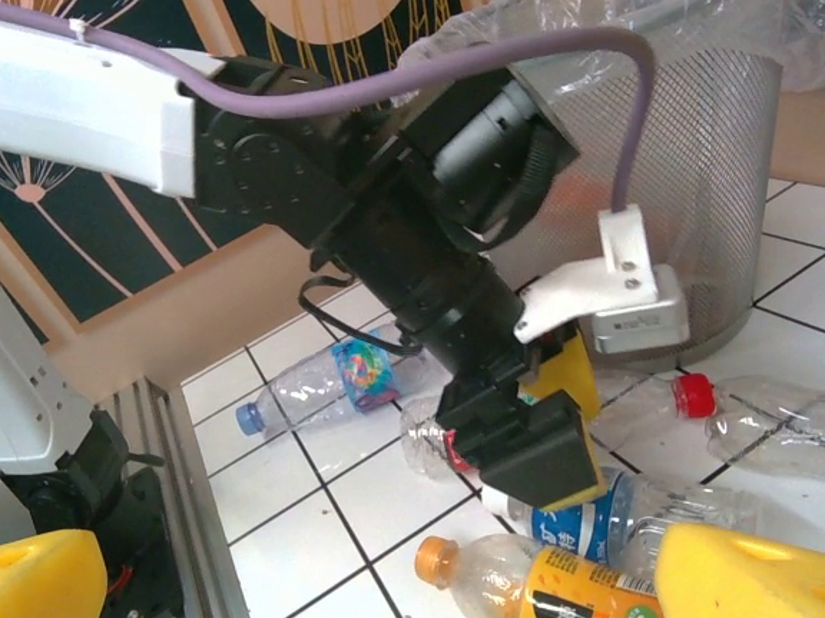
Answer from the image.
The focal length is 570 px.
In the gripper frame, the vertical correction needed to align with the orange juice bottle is eighteen centimetres down.
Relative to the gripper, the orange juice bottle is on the right.
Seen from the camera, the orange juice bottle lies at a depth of twenty-nine centimetres.
